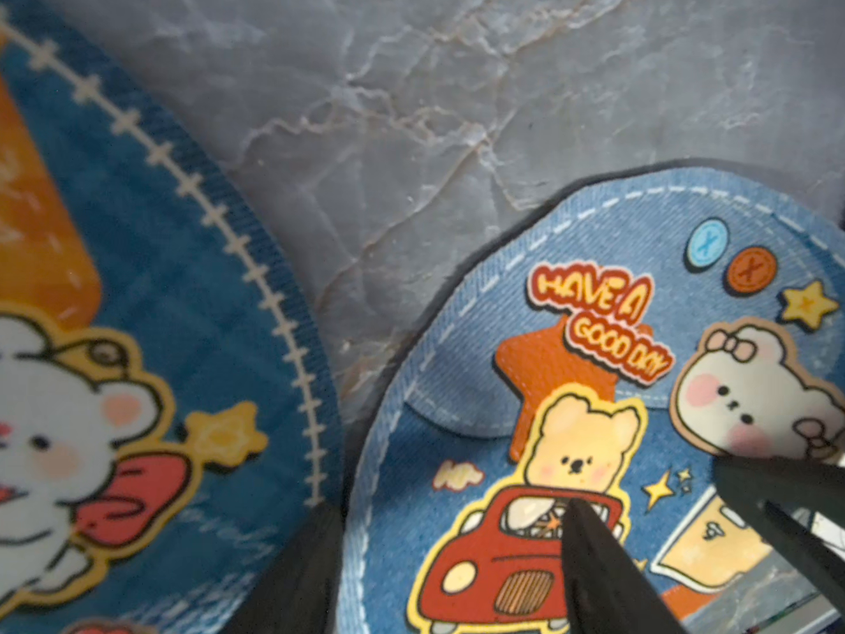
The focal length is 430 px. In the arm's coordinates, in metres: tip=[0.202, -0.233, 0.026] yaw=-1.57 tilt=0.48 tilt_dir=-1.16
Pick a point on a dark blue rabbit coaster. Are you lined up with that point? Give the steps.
Dark blue rabbit coaster: pixel (23, 401)
Where the gripper would land: (420, 491)
Gap right in the picture: about -0.067 m
Gap up in the picture: about 0.039 m
Picture right, in the arm's axes = (cos(yaw), sin(yaw)) = (cos(-1.57), sin(-1.57)) = (0.001, -1.000)
Picture up, in the arm's axes = (-sin(yaw), cos(yaw)) = (1.000, 0.001)
Move = gap right * picture right + gap up * picture up = -0.067 * (0.001, -1.000) + 0.039 * (1.000, 0.001) = (0.039, 0.067) m
Target = tip + move = (0.202, -0.233) + (0.039, 0.067) = (0.241, -0.166) m
Length of the move = sqrt(0.039^2 + 0.067^2) = 0.078 m
Lined up (within 0.02 m)? 0.078 >= 0.02, so no
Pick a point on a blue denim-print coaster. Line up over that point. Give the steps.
Blue denim-print coaster: pixel (587, 329)
Where the gripper would land: (420, 491)
Gap right in the picture: about 0.044 m
Gap up in the picture: about 0.034 m
Picture right, in the arm's axes = (cos(yaw), sin(yaw)) = (cos(-1.57), sin(-1.57)) = (0.001, -1.000)
Picture up, in the arm's axes = (-sin(yaw), cos(yaw)) = (1.000, 0.001)
Move = gap right * picture right + gap up * picture up = 0.044 * (0.001, -1.000) + 0.034 * (1.000, 0.001) = (0.034, -0.044) m
Target = tip + move = (0.202, -0.233) + (0.034, -0.044) = (0.236, -0.277) m
Length of the move = sqrt(0.034^2 + (-0.044)^2) = 0.056 m
Lined up already (within 0.02 m)? 0.056 >= 0.02, so no
